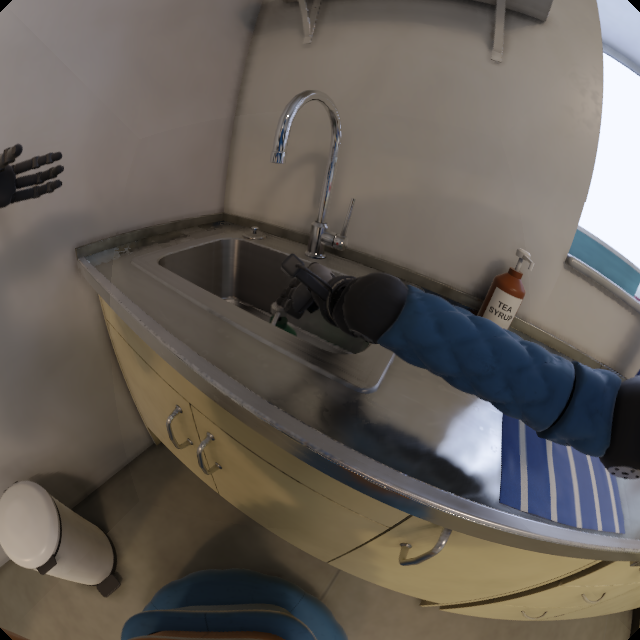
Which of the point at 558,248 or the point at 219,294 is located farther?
the point at 219,294

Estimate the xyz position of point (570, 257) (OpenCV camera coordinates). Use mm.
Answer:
(531, -133, 379)

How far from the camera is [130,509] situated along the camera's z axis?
613 mm

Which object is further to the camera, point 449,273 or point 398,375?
point 449,273

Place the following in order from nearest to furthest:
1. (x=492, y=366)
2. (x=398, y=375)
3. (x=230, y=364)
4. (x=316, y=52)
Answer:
(x=492, y=366), (x=230, y=364), (x=398, y=375), (x=316, y=52)

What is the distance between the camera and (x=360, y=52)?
0.407 m

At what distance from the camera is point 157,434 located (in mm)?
740

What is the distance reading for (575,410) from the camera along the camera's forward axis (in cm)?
13.2

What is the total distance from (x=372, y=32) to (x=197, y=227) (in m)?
0.729

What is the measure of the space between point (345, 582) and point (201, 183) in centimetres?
134.6

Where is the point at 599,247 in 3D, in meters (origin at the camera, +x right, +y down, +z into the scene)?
(1.229, -0.319, 0.680)

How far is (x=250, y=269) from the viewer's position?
26.53 inches

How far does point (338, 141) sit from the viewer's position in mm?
475

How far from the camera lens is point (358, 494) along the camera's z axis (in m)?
0.283

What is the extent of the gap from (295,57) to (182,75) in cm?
30.4

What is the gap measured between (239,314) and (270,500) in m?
0.378

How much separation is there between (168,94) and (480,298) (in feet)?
3.001

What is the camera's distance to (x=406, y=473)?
0.660ft

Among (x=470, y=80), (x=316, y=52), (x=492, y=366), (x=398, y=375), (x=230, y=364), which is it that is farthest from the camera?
(x=316, y=52)

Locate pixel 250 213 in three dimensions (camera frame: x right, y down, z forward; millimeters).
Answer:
(-213, -326, 756)

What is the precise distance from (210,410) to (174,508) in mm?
699

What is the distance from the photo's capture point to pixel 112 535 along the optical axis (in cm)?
50.1
